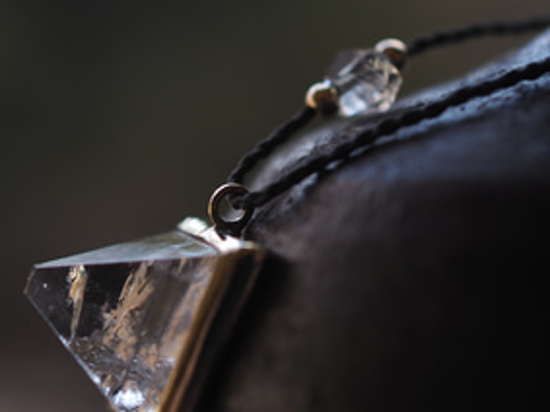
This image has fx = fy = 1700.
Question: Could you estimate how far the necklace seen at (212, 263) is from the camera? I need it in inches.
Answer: 6.1 in

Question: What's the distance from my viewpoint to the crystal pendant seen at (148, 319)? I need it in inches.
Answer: 6.3 in

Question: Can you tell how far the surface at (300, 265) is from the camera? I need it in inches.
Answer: 6.0 in

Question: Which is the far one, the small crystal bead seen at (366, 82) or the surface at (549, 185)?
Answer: The small crystal bead seen at (366, 82)

